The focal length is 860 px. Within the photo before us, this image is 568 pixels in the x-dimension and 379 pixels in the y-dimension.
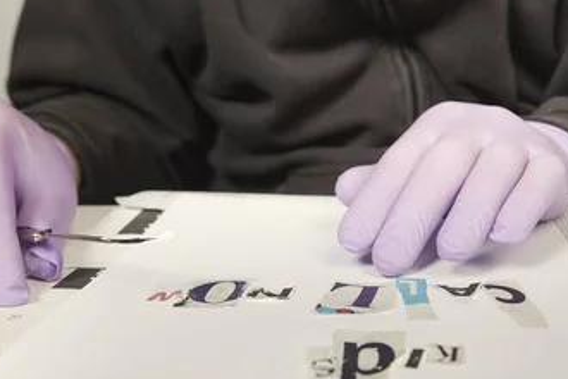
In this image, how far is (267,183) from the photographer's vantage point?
28.7 inches

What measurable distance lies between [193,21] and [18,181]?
1.03 ft

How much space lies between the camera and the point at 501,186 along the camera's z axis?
412 millimetres

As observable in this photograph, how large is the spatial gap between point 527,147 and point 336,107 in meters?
0.26

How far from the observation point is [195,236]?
0.45m

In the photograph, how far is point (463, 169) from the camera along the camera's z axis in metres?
0.42

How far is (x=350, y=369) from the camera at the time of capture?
0.29 m

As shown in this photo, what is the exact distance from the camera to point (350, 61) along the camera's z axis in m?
0.66

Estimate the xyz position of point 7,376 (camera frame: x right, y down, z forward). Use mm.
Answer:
(-95, 64, 293)

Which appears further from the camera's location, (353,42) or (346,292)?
(353,42)

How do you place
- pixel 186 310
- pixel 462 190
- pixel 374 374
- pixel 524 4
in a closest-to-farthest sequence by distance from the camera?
pixel 374 374 < pixel 186 310 < pixel 462 190 < pixel 524 4

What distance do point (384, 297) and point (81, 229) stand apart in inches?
8.2

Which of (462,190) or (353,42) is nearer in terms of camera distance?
(462,190)

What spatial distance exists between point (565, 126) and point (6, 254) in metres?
0.34

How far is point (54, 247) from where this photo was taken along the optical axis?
0.42 m

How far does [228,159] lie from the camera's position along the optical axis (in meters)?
0.75

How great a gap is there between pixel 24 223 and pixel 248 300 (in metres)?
0.15

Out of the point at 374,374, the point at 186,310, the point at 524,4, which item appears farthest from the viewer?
the point at 524,4

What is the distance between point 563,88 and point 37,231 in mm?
418

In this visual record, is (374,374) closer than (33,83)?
Yes

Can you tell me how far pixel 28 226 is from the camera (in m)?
0.44

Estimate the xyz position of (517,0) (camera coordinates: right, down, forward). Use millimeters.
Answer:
(179, -145, 661)

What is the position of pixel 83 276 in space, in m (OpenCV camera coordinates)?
(-0.10, 0.04, 0.42)
